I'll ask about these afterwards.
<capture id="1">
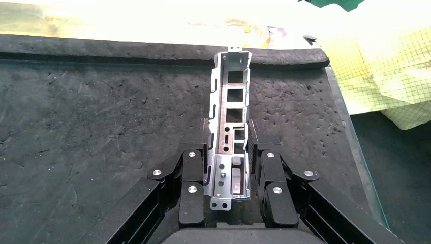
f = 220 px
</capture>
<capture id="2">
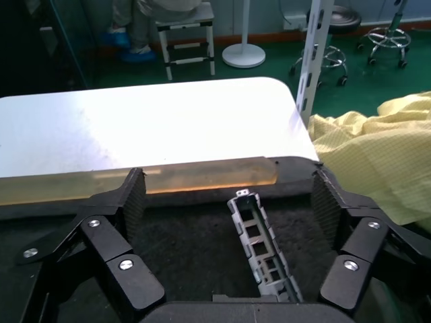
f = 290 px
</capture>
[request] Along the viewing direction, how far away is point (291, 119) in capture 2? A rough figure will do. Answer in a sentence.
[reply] Measured from the camera, point (291, 119) in capture 2 is 0.49 metres away.
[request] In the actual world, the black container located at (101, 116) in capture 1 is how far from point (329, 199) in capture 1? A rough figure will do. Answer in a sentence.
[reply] The vector from the black container located at (101, 116) in capture 1 to point (329, 199) in capture 1 has a length of 0.18 metres.
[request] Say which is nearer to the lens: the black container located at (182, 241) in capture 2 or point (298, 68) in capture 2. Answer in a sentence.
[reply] From the camera's viewpoint, the closer of the black container located at (182, 241) in capture 2 and point (298, 68) in capture 2 is the black container located at (182, 241) in capture 2.
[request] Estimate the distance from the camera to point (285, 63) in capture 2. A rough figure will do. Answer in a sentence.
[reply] The scene depth at point (285, 63) in capture 2 is 2.17 metres.
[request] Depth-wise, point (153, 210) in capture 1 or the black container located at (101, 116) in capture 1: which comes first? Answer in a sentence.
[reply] Looking at point (153, 210) in capture 1 and the black container located at (101, 116) in capture 1, what sits nearer the lens is point (153, 210) in capture 1.
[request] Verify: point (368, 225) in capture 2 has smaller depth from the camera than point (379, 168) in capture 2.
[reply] Yes
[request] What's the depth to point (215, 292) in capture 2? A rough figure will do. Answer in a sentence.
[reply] The range from the camera to point (215, 292) in capture 2 is 0.28 metres.
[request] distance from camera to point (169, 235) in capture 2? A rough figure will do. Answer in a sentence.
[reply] The z-distance from the camera to point (169, 235) in capture 2 is 0.32 metres.
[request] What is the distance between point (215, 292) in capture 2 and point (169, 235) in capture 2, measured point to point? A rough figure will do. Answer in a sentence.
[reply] Point (215, 292) in capture 2 and point (169, 235) in capture 2 sit about 0.08 metres from each other.
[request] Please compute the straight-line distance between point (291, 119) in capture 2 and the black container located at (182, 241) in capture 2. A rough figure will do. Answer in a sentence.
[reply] Between point (291, 119) in capture 2 and the black container located at (182, 241) in capture 2, the distance is 0.29 metres.
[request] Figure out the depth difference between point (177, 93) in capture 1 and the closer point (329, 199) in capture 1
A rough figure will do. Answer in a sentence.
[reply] The distance from the camera to point (177, 93) in capture 1 exceeds that to point (329, 199) in capture 1 by 0.12 metres.
